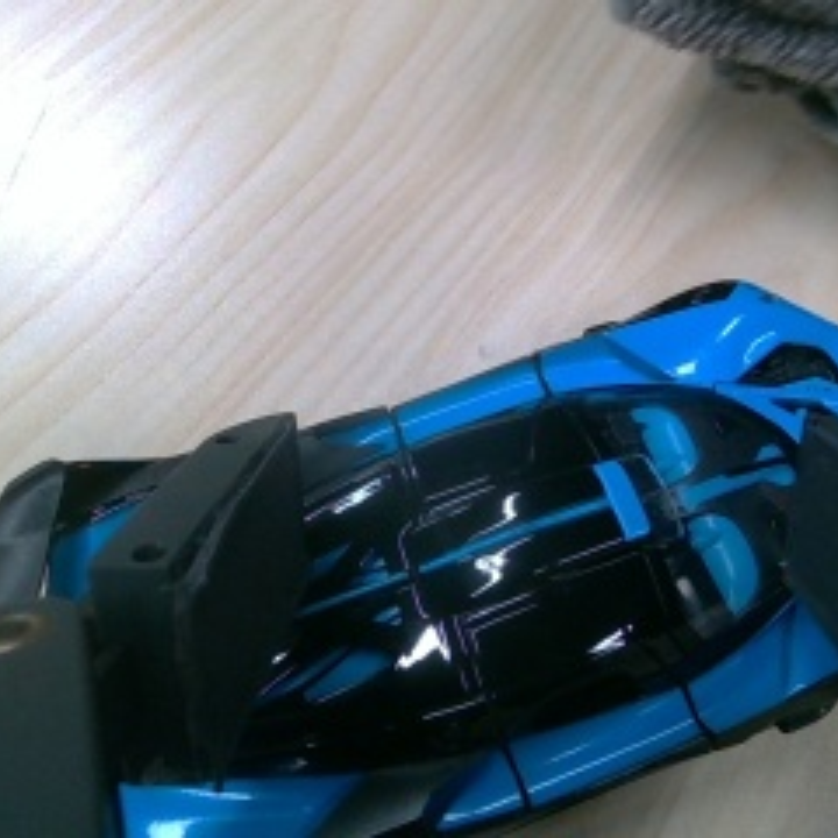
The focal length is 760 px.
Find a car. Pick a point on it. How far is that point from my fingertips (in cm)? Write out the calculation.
Where the fingertips would meet: pixel (540, 470), depth: about 11.4 cm
Car: pixel (553, 633), depth: about 8.5 cm
Ahead = object depth - fingertip depth = 8.5 - 11.4 = -2.9 cm
Right of the fingertips: about -0.1 cm
Down from the fingertips: about 1.7 cm
Total distance = sqrt(ahead^2 + right^2 + down^2) = sqrt((-2.9)^2 + (-0.1)^2 + 1.7^2) = 3.4 cm
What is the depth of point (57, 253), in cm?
16.9
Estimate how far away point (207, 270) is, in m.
0.165
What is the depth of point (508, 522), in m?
0.091
